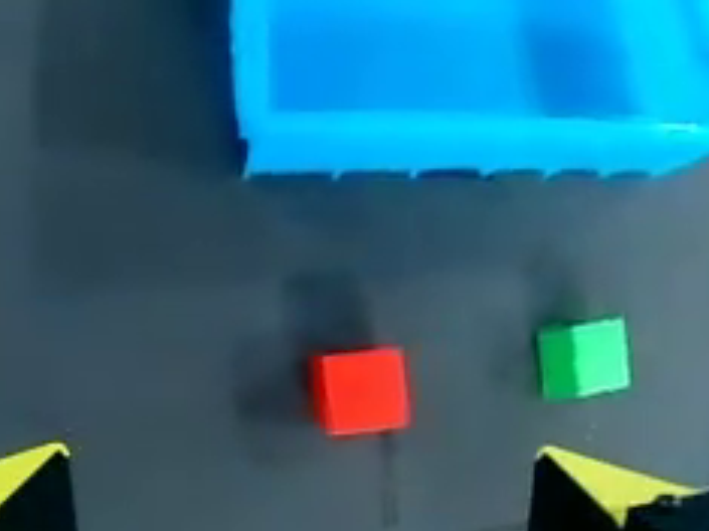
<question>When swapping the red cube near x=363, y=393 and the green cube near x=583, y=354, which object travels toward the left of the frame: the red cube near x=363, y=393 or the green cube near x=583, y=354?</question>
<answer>The green cube.</answer>
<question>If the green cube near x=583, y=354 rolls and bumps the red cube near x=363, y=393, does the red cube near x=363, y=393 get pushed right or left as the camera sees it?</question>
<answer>Left.</answer>
